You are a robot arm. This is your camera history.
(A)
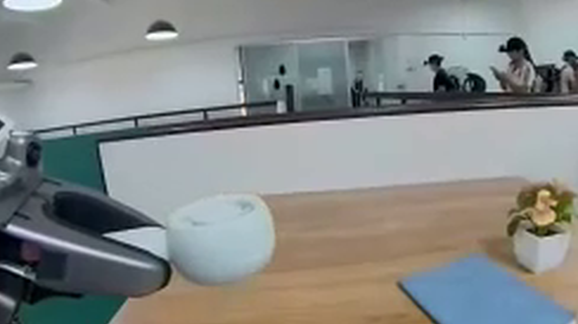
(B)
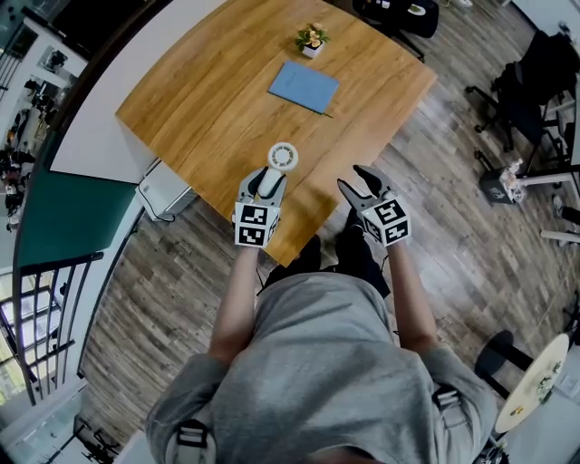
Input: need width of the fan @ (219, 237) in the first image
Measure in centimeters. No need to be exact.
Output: 7 cm
